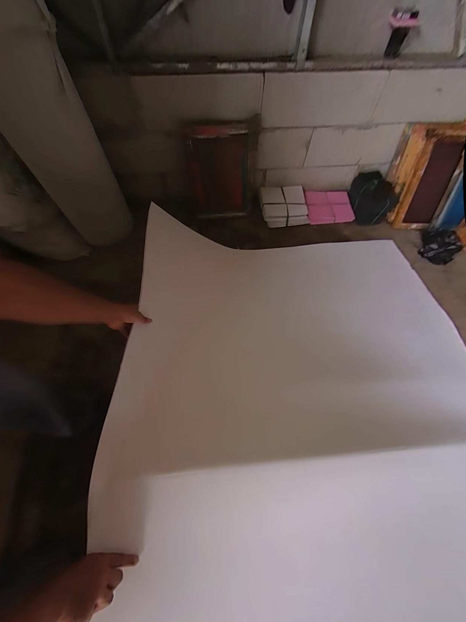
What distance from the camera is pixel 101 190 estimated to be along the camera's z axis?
3.393 ft

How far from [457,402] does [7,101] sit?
1893 millimetres

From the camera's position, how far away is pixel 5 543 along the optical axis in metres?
0.59

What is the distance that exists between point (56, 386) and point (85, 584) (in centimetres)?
57.2

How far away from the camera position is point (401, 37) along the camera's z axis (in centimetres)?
92.8

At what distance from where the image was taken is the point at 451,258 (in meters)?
1.21

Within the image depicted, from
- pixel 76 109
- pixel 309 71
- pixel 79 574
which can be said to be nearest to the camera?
pixel 79 574

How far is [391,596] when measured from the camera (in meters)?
0.62

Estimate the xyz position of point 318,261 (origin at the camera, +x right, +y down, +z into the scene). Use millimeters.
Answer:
(456, -262, 1206)

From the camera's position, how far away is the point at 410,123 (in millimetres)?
1160

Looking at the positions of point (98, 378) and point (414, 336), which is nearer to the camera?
point (98, 378)

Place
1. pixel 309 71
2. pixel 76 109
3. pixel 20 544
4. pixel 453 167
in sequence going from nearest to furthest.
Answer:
pixel 20 544 → pixel 76 109 → pixel 309 71 → pixel 453 167

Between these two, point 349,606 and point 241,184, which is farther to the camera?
point 241,184

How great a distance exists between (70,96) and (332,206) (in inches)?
51.62

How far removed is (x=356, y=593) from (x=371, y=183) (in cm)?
174.5

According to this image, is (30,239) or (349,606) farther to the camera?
(30,239)

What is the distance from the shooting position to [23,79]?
2.320 ft

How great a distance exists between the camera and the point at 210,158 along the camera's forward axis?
1155 millimetres

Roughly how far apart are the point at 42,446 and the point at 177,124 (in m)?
1.41

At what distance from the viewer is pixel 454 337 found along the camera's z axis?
0.97m

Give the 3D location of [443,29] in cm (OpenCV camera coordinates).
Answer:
(85.0, -113.4, 94.9)

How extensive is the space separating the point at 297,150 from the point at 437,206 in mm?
832

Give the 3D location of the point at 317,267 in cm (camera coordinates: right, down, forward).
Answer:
(43.8, -22.2, 117.2)
